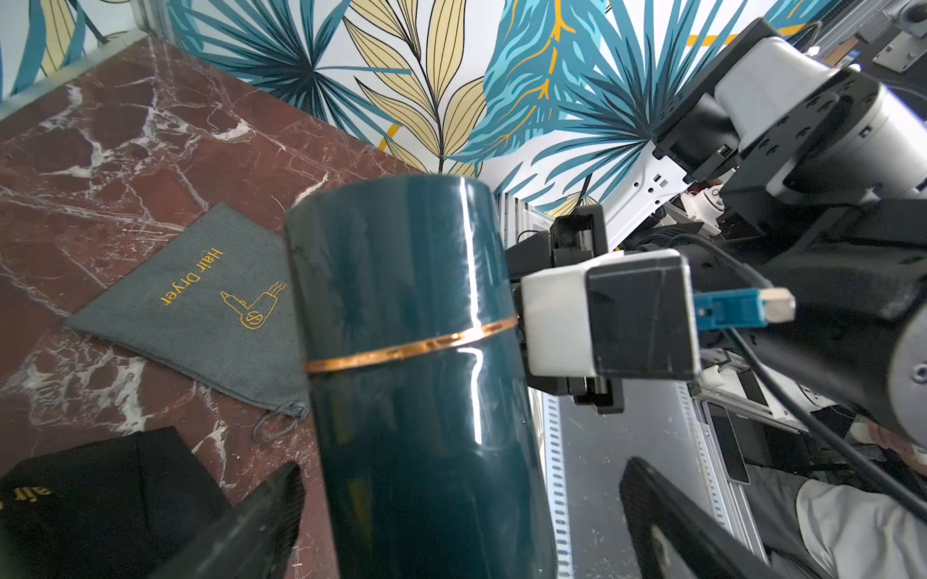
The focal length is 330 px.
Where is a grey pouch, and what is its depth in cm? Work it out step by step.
Position in the image: (201, 310)
Opposite edges: (183, 373), (249, 220)
Apparent size = sqrt((249 - 183)**2 + (373 - 220)**2) = 167 px
Physical size ~ 21.2 cm
Distance from the camera = focal length * physical size / apparent size = 330 * 21.2 / 167 = 41.9 cm
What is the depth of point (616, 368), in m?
0.09
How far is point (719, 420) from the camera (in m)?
0.74
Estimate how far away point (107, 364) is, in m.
0.34
